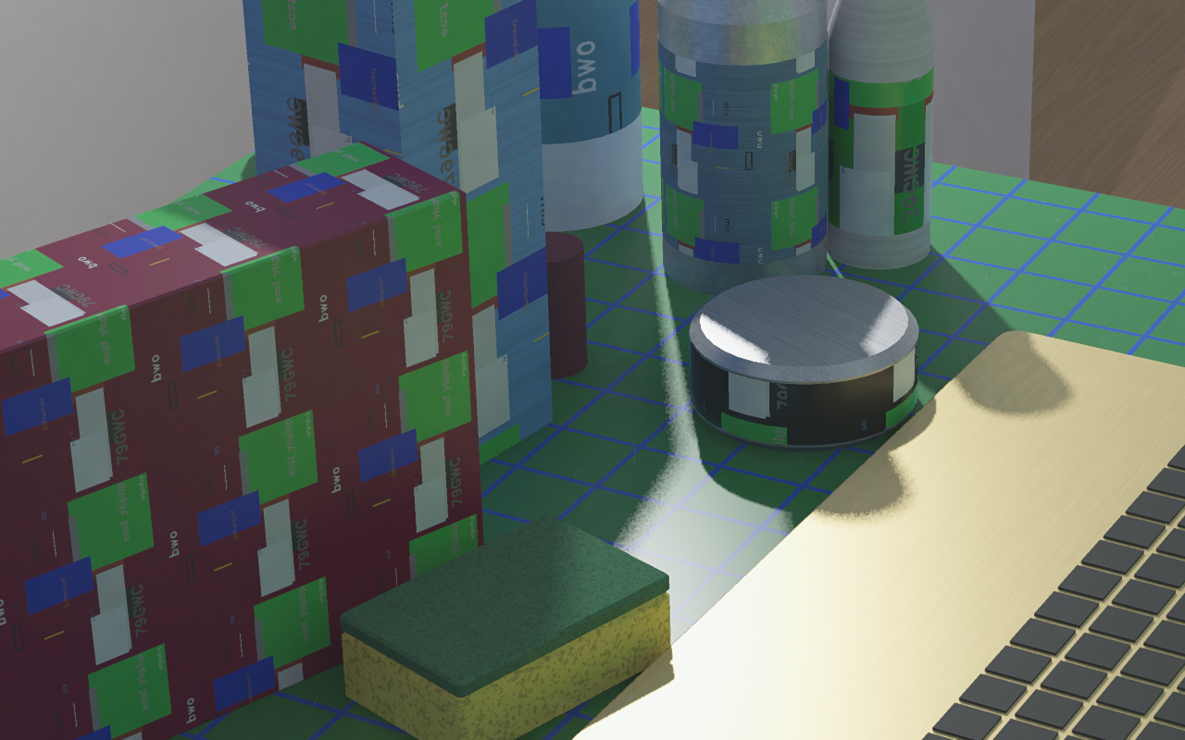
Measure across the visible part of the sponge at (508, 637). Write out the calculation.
True size: about 10.3 cm
Opposite edges: (365, 707), (653, 567)
Size in the image = sqrt((653 - 365)^2 + (707 - 567)^2) = 320 px
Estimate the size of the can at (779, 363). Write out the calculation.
True size: about 8.3 cm
Opposite edges: (690, 363), (917, 363)
Size in the image = 917 - 690 = 227 px
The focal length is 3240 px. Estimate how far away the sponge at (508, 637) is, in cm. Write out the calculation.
Depth = focal length * true size / size in the image = 3240 * 10.3 / 320 = 104.3 cm
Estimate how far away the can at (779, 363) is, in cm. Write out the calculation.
Depth = focal length * true size / size in the image = 3240 * 8.3 / 227 = 118.5 cm
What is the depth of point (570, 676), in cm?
102.7
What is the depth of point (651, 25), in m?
3.746
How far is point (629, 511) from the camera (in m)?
1.148
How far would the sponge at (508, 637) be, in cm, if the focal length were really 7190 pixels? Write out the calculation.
Depth = focal length * true size / size in the image = 7190 * 10.3 / 320 = 231.4 cm
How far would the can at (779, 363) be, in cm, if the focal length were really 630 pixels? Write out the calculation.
Depth = focal length * true size / size in the image = 630 * 8.3 / 227 = 23.0 cm
